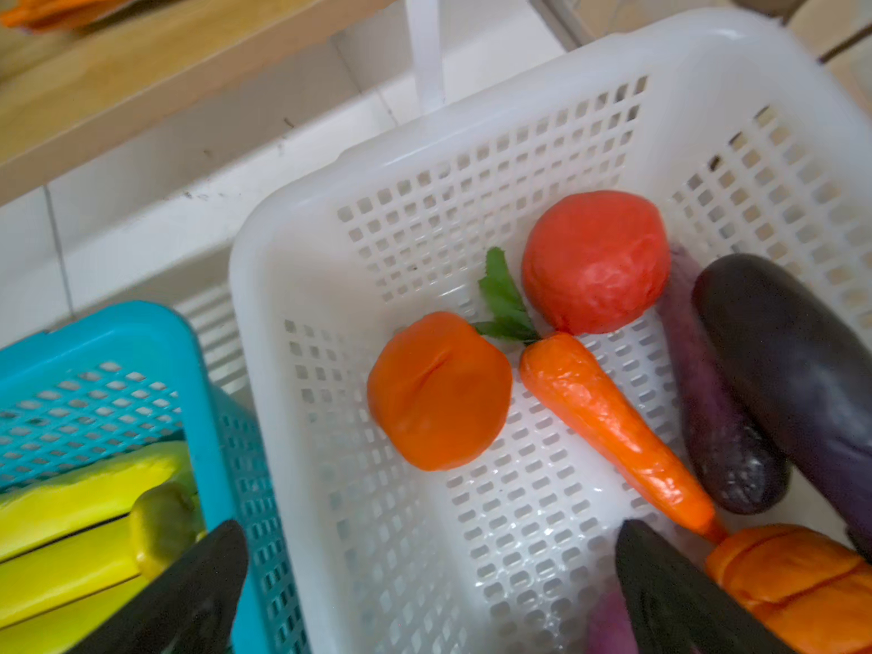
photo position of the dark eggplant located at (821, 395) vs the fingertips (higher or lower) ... higher
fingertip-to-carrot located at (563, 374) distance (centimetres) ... 13.1
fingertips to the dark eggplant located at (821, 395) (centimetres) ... 16.0
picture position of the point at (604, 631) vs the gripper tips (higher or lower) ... lower
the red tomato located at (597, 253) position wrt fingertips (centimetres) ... 8.1 to the right, then 3.5 up, then 11.6 forward
